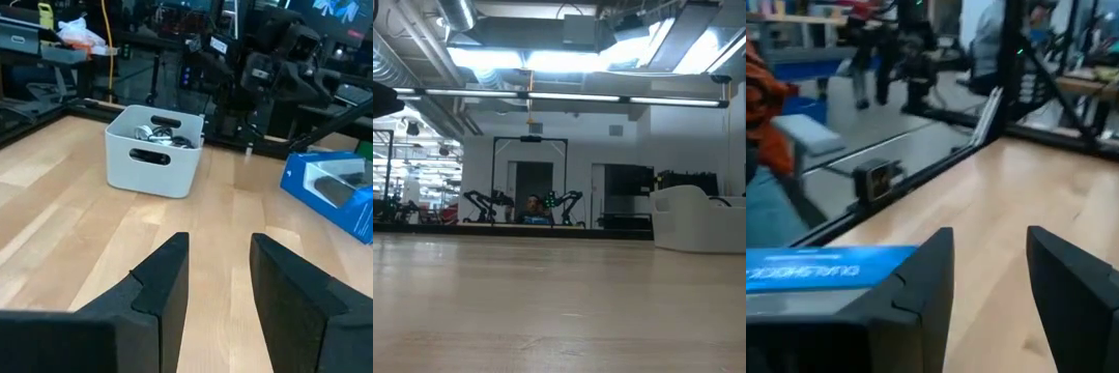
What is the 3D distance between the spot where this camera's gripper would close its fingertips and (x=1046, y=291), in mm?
25

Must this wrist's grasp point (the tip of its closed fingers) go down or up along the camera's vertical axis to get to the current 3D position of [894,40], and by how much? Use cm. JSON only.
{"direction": "up", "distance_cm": 37.0}

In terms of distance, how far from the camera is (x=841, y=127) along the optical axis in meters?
3.606

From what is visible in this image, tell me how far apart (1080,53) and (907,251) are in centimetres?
267.1

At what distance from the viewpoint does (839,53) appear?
3.720m

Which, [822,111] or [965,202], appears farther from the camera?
[822,111]

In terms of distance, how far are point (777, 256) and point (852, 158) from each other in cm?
274.3

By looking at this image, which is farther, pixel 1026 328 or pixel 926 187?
pixel 926 187

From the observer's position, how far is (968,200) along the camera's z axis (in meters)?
0.498

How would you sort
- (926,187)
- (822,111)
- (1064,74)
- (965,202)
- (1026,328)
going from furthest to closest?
(822,111), (1064,74), (926,187), (965,202), (1026,328)

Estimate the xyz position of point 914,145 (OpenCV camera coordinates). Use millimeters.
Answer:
(-170, -402, 3338)

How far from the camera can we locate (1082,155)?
717mm

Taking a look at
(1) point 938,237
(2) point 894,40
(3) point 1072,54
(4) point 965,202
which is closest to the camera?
(1) point 938,237

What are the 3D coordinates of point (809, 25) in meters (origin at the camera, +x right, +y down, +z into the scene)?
(-1.255, -1.660, 3.572)

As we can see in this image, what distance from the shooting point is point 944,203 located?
485 mm

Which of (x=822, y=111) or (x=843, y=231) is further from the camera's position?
(x=822, y=111)

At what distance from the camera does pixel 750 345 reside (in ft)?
0.117

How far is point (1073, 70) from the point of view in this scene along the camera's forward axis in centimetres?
225.7

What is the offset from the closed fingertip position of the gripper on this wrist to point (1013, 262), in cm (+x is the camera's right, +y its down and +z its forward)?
(7.0, 6.6, 25.9)

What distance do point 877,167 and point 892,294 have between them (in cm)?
39.0

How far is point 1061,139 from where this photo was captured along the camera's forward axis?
748mm

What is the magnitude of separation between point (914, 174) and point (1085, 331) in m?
0.492

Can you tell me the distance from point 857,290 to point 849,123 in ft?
12.331

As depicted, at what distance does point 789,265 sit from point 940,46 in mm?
789

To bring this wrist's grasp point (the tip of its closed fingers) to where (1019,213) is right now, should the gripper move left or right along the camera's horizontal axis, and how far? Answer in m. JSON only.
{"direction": "right", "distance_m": 0.101}

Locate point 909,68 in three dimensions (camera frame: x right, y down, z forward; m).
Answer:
(-0.059, -0.307, 0.886)

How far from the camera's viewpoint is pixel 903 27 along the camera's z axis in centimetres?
81.7
